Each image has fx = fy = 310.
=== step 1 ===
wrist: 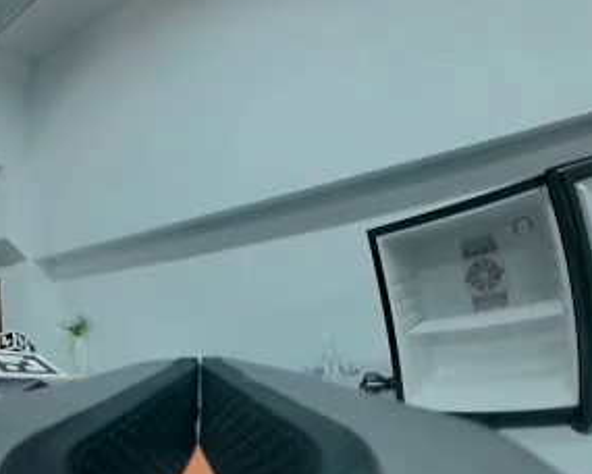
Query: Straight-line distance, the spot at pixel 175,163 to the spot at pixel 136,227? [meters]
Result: 0.39 meters.
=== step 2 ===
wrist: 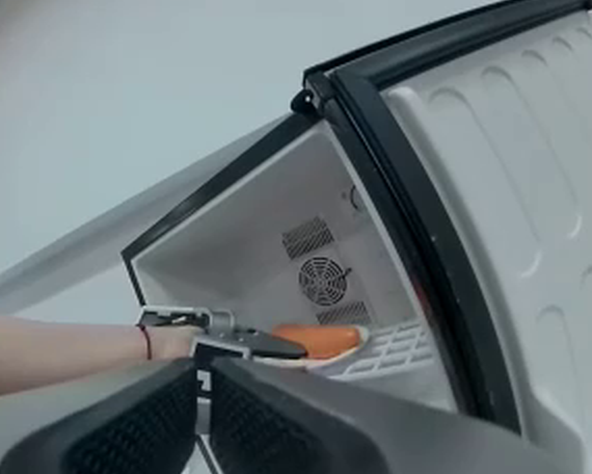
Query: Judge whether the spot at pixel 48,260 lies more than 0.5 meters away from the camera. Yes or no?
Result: Yes.
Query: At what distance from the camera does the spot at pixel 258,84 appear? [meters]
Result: 0.92 meters.
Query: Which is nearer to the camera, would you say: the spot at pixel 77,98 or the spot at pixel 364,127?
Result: The spot at pixel 364,127.
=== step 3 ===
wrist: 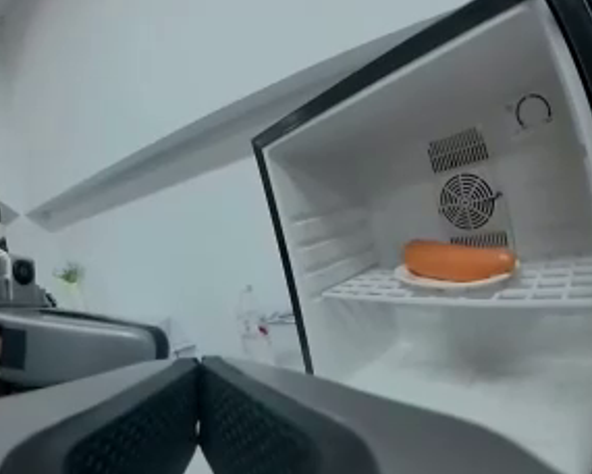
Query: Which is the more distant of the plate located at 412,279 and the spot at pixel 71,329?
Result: The plate located at 412,279.
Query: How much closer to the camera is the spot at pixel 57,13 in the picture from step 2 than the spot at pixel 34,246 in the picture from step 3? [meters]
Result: 0.66 meters.
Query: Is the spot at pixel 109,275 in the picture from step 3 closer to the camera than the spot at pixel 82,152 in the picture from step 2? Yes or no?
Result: No.
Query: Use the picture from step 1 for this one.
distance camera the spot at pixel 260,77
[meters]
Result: 1.36 meters.
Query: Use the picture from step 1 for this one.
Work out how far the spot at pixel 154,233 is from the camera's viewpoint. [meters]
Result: 1.47 meters.
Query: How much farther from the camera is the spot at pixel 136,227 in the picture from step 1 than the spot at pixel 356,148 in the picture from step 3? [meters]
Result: 0.87 meters.
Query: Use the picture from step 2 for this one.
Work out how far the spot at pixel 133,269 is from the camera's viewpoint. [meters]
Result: 0.46 meters.
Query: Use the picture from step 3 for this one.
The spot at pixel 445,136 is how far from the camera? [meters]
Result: 0.48 meters.
